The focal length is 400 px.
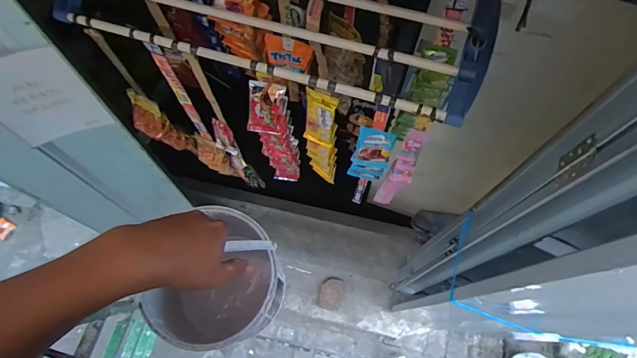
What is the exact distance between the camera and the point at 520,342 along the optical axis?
2116mm

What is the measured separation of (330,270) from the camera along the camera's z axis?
2248 millimetres

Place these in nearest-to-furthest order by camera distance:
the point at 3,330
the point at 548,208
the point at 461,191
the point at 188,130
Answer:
the point at 3,330, the point at 548,208, the point at 188,130, the point at 461,191

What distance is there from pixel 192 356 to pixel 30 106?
1673 mm

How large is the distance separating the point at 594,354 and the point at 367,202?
142.1cm

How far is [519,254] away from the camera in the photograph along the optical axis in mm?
881

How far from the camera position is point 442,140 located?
1.682 metres

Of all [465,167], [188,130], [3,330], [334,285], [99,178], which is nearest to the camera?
[3,330]

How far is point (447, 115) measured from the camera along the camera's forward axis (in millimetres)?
637

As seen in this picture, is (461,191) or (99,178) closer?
(99,178)

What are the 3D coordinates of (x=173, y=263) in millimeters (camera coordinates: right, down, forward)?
(-117, 68, 319)

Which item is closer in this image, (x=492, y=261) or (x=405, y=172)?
(x=405, y=172)

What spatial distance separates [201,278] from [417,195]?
6.126 feet

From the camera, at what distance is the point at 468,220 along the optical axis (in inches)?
43.39

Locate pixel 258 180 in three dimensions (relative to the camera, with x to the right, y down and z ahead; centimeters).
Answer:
(-19.9, 0.5, 131.1)

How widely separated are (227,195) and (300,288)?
0.670m

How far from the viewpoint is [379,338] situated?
2184 mm

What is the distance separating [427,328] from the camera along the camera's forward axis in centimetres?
218.2

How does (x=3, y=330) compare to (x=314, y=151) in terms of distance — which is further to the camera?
(x=314, y=151)

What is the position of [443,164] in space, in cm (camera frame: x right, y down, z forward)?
(57.7, -6.8, 182.3)

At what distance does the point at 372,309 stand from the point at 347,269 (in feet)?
0.857

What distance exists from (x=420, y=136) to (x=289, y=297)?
5.810 ft

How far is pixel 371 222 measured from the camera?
2376 millimetres
